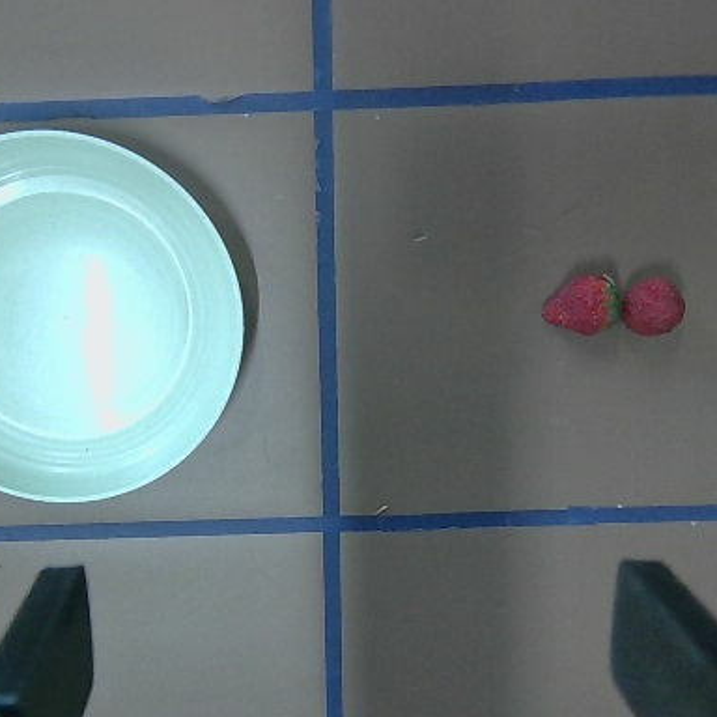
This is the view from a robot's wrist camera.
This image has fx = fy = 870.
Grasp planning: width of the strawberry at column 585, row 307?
3.7 centimetres
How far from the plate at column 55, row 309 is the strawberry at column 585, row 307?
28.3 centimetres
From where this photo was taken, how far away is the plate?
47.9 centimetres
